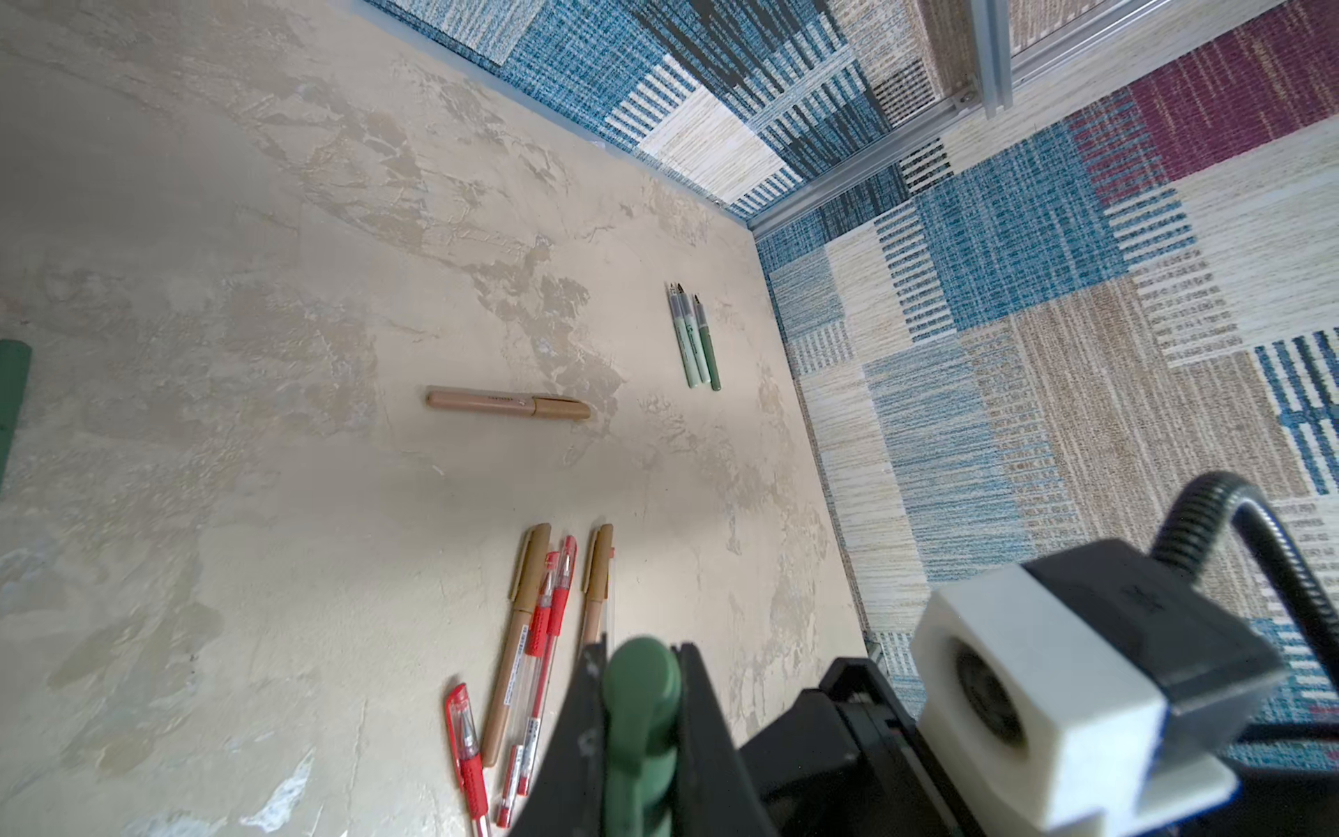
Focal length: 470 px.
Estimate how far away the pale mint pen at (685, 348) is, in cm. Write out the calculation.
Actual size ~ 12.1 cm
Edge pixels: (671, 286), (695, 386)
Size in the image = sqrt((695 - 671)**2 + (386 - 286)**2) = 103 px
Depth = focal length * actual size / size in the image = 470 * 12.1 / 103 = 55.2 cm
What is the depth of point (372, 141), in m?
0.34
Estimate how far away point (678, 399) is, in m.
0.54
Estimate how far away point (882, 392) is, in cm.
78.5
